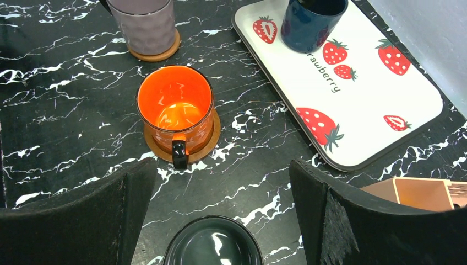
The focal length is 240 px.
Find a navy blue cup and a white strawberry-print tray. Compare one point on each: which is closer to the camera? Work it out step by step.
Navy blue cup: at (311, 17), depth ~ 36.4 cm
White strawberry-print tray: at (354, 90), depth ~ 41.1 cm
Compare the depths: 36.4 < 41.1
Closer to the camera: navy blue cup
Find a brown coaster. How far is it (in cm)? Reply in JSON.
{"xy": [159, 57], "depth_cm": 39.2}
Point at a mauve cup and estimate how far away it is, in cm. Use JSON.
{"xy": [143, 16], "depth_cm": 31.6}
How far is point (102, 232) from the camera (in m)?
0.088
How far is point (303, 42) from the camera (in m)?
0.408
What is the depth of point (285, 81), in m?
0.404
